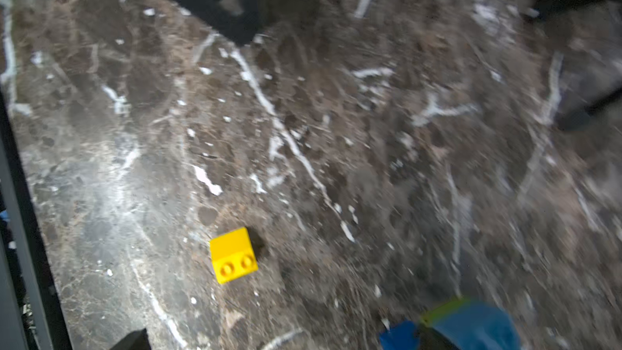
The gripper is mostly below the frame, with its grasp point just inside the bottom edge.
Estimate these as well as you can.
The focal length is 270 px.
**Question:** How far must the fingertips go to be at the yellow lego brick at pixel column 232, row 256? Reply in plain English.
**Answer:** The yellow lego brick at pixel column 232, row 256 is located 11.5 cm from the end effector's fingertips.

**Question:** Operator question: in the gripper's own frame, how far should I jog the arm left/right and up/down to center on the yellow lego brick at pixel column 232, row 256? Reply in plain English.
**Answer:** In the gripper's frame, pointing the fingers straight at the yellow lego brick at pixel column 232, row 256 calls for a shift of 3.6 cm left and 4.5 cm down.

